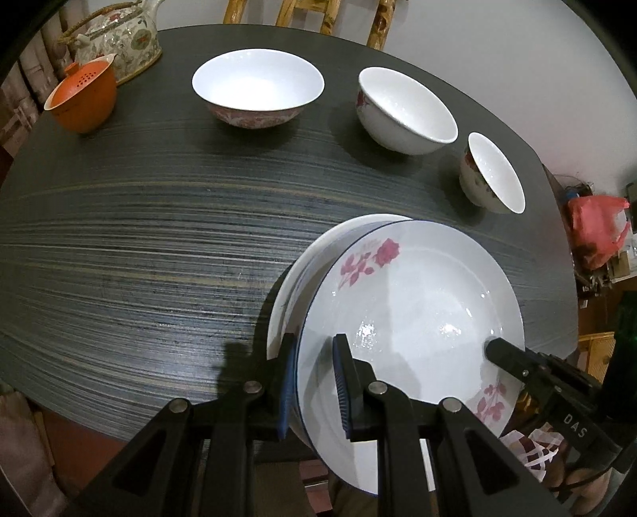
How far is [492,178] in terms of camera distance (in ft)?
0.757

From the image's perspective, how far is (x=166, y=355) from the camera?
124 millimetres

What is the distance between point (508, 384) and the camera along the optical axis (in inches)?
4.68

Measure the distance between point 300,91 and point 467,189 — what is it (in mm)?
199

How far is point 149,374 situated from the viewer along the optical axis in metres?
0.118

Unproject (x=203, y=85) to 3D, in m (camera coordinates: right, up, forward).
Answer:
(-0.087, 0.145, 0.133)

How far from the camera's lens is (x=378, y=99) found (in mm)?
196

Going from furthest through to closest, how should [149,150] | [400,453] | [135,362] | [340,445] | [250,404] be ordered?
[149,150] → [135,362] → [340,445] → [250,404] → [400,453]

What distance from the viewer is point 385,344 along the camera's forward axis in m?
0.133

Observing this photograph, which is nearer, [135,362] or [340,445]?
[340,445]

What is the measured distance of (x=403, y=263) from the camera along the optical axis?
5.48 inches

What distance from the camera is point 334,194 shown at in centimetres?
17.9

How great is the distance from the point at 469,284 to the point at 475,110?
430 millimetres

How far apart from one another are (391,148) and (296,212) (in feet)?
0.377

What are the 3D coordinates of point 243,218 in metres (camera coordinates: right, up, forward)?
(-0.048, 0.035, 0.156)

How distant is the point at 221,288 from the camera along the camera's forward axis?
0.466 feet

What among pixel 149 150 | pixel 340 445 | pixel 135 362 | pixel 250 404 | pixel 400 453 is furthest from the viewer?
pixel 149 150

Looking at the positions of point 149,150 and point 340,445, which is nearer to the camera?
point 340,445

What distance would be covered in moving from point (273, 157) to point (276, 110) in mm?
43

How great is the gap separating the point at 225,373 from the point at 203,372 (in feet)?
0.047

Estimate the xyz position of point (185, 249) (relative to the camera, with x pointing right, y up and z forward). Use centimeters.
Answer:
(-8.3, 1.3, 14.0)

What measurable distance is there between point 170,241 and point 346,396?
0.139 meters

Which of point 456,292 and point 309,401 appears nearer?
point 309,401
